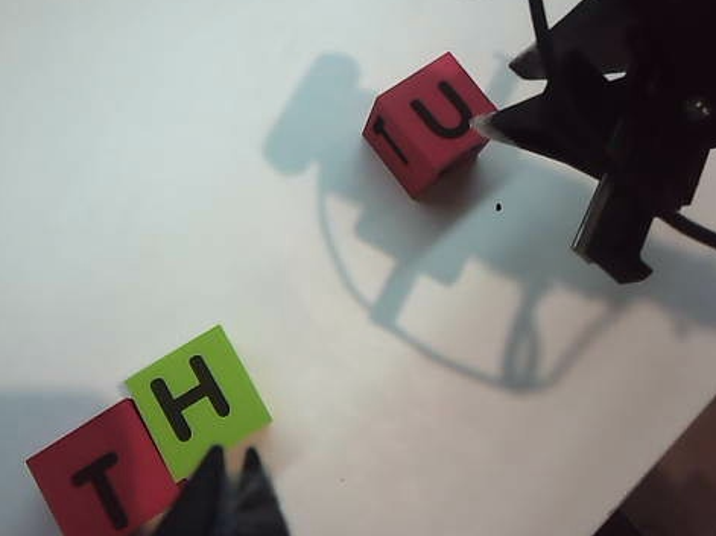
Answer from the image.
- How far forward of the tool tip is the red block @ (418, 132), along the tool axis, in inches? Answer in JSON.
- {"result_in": 10.8}
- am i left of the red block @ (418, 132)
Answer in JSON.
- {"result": true}
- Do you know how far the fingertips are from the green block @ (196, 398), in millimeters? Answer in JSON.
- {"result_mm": 233}
